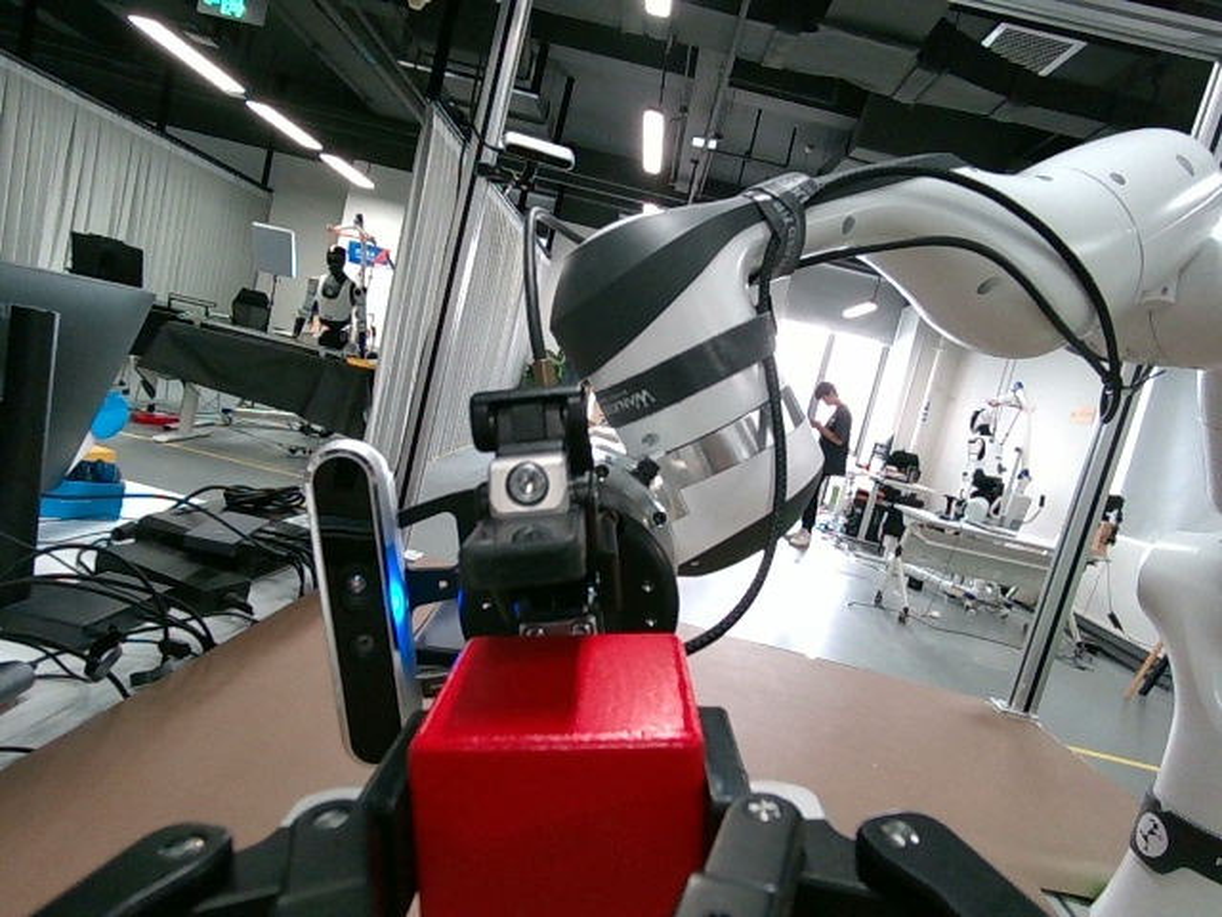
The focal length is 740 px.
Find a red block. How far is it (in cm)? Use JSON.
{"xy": [558, 749], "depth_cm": 12.7}
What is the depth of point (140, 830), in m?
0.560
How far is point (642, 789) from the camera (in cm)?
12.5
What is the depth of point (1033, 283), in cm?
42.3
